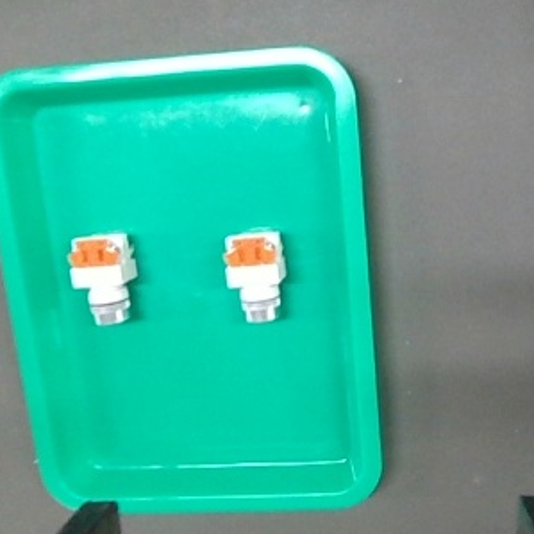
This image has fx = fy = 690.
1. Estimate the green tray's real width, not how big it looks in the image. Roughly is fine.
26cm.
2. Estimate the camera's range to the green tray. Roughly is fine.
54cm.
